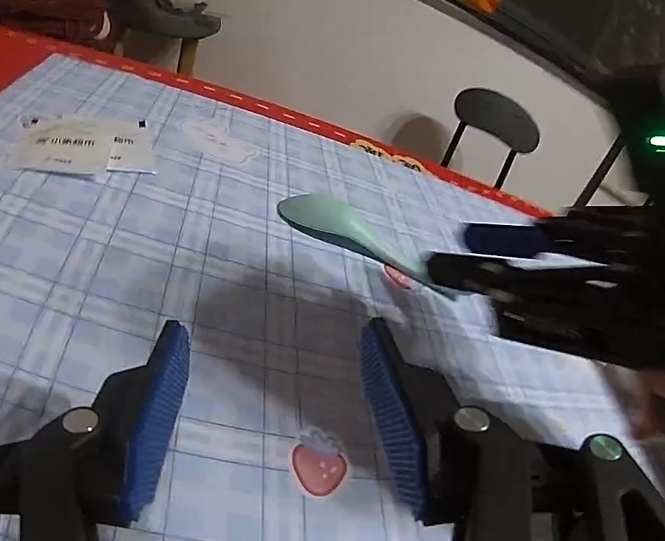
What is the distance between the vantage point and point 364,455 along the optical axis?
0.194 meters

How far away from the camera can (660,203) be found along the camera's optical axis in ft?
0.441

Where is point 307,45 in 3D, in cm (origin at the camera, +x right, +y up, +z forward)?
(-5.3, 55.6, 106.8)

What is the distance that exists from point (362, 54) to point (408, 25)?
0.146m

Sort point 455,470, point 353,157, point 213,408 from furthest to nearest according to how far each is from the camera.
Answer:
point 353,157 > point 213,408 > point 455,470

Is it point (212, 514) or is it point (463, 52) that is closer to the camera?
point (212, 514)

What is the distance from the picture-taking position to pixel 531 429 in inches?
9.92

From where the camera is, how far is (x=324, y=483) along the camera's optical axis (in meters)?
0.177

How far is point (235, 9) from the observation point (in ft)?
3.203

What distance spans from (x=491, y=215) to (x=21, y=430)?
0.455m

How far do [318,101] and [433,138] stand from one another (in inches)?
14.08

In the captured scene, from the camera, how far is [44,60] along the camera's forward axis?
12.90 inches

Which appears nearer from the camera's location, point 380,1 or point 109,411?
point 109,411

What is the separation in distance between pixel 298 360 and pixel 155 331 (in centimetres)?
6.8

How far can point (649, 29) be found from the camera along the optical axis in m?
1.241

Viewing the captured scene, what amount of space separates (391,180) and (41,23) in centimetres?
47.1

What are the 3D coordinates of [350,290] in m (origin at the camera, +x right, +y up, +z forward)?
(0.011, -0.012, 0.277)

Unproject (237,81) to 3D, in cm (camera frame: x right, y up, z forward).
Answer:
(-23.6, 47.6, 109.4)

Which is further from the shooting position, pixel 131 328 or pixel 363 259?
pixel 363 259

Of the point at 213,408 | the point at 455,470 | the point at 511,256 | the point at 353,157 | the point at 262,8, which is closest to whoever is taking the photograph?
the point at 455,470

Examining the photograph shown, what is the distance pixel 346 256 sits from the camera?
0.990ft

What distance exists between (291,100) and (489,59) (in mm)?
566

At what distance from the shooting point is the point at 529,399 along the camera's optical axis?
27.2 centimetres
